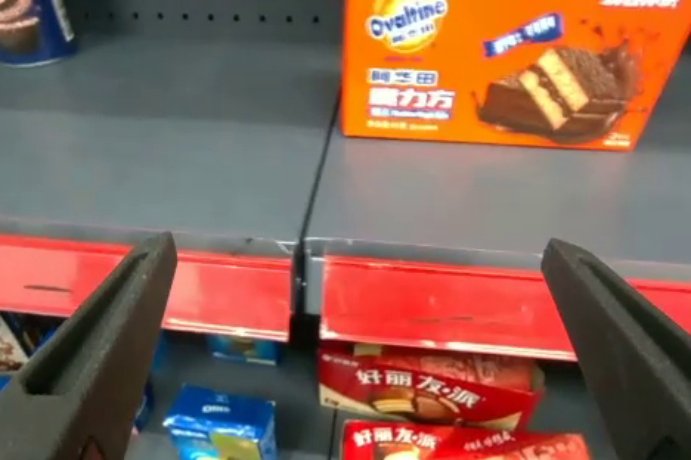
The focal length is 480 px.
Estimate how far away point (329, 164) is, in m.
0.250
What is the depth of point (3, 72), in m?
0.356
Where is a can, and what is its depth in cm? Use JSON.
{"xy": [27, 24], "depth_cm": 34.1}
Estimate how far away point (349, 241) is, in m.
0.199
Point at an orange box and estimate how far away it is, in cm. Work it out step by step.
Location: (473, 71)
Endpoints: (344, 75), (668, 75)
Span in pixels = 668 - 344 = 324 px
Actual span: about 15.4 cm
Depth = focal length * actual span / span in pixels = 480 * 15.4 / 324 = 22.8 cm
